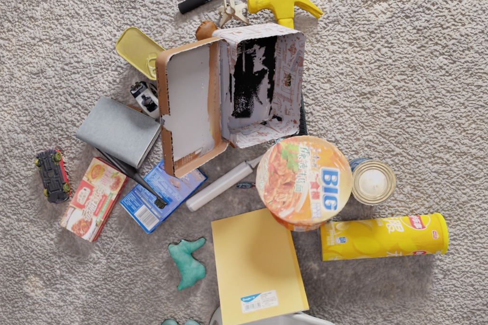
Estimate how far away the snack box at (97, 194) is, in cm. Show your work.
Edge pixels: (112, 165), (76, 234)
Real size across the line of sight ≈ 15.0 cm
Apparent size = √((112 - 76)² + (234 - 165)²) = 78 px
Focal length ≈ 440 px
Distance = focal length · real size / apparent size = 440 · 15.0 / 78 = 84.6 cm
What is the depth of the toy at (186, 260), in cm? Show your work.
Edge pixels: (182, 239), (182, 289)
Real size across the line of sight ≈ 9.6 cm
Apparent size = 289 - 239 = 50 px
Distance = focal length · real size / apparent size = 440 · 9.6 / 50 = 84.5 cm
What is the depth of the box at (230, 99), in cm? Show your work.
Edge pixels: (299, 31), (168, 174)
Real size across the line of sight ≈ 29.2 cm
Apparent size = √((299 - 168)² + (174 - 31)²) = 194 px
Distance = focal length · real size / apparent size = 440 · 29.2 / 194 = 66.2 cm
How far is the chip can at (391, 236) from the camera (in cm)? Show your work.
Edge pixels: (320, 240), (448, 233)
Real size across the line of sight ≈ 22.6 cm
Apparent size = √((448 - 320)² + (240 - 233)²) = 128 px
Distance = focal length · real size / apparent size = 440 · 22.6 / 128 = 77.7 cm
